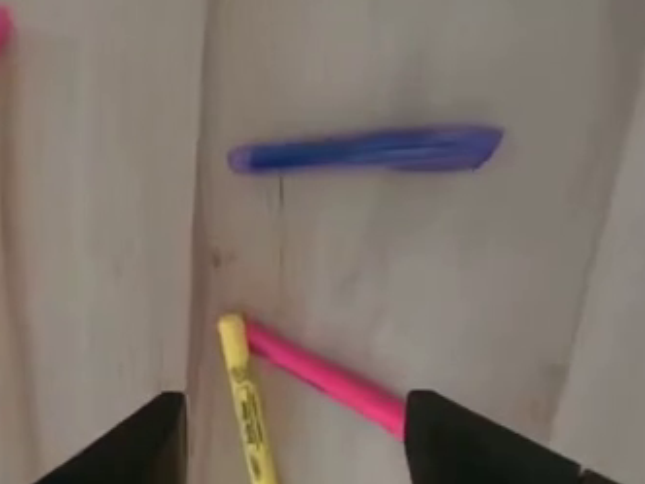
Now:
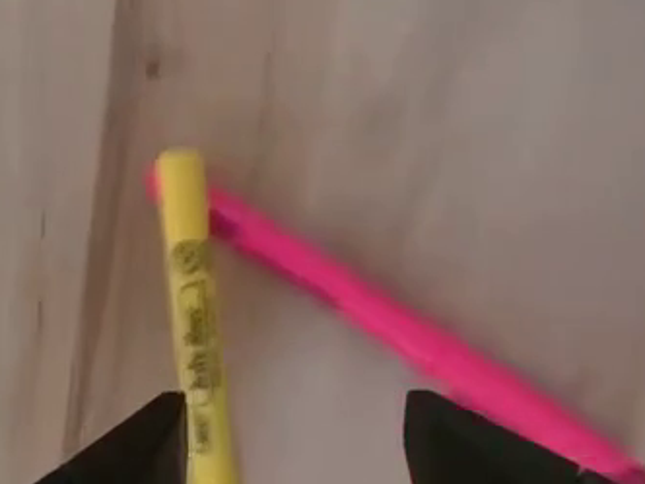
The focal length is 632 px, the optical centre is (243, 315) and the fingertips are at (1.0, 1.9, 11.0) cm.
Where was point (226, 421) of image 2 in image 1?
[270, 460]
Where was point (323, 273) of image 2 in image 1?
[320, 377]
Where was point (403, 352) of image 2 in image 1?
[377, 419]
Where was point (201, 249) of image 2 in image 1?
[245, 370]
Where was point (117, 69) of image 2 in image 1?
[196, 262]
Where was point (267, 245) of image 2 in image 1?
[286, 362]
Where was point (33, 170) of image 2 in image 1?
[153, 319]
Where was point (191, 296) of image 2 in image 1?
[242, 394]
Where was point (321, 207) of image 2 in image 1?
[317, 336]
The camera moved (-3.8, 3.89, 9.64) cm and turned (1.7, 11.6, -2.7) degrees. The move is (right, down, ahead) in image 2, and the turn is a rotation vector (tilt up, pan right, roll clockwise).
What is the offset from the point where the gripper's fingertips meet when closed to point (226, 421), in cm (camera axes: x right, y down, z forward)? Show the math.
In image 1: (270, 460)
Lens distortion: small
Corrected for the turn = (270, 460) rotated by (-1.7, -11.6, 2.7) degrees = (133, 480)
Parallax in x = 133 - 226 = -93 px
Pixels from centre = 133 - 243 = -110 px
Depth = (focal length · move right - pixels from centre · move ahead) / parallax = (632 · (-3.8) - (-110) · 9.64) / (-93) = (-2401.6 - (-1060.4)) / (-93) = -1341.2 / (-93) = 14.4 cm
Right of the camera = (x - centre x) · depth / focal length = (226 - 243) · 14.4 / 632 = -0.4 cm
Down from the camera = (y - centre y) · depth / focal length = (421 - 315) · 14.4 / 632 = 2.4 cm
Offset = (right, down, depth) - fingertips = (-0.4, 2.4, 14.4) - (1.0, 1.9, 11.0) = (-1.4, 0.5, 3.4) cm
If I closed now, would that point be between the fingertips? no
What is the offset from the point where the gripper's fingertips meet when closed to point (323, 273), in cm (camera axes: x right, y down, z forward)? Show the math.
In image 1: (320, 377)
Lens distortion: small
Corrected for the turn = (320, 377) rotated by (-1.7, -11.6, 2.7) degrees = (188, 396)
Parallax in x = 188 - 323 = -135 px
Pixels from centre = 188 - 243 = -55 px
Depth = (focal length · move right - pixels from centre · move ahead) / parallax = (632 · (-3.8) - (-55) · 9.64) / (-135) = (-2401.6 - (-530.2)) / (-135) = -1871.4 / (-135) = 13.9 cm
Right of the camera = (x - centre x) · depth / focal length = (323 - 243) · 13.9 / 632 = 1.8 cm
Down from the camera = (y - centre y) · depth / focal length = (273 - 315) · 13.9 / 632 = -0.9 cm
Offset = (right, down, depth) - fingertips = (1.8, -0.9, 13.9) - (1.0, 1.9, 11.0) = (0.8, -2.8, 2.9) cm
If I closed now, would that point be between the fingertips? no
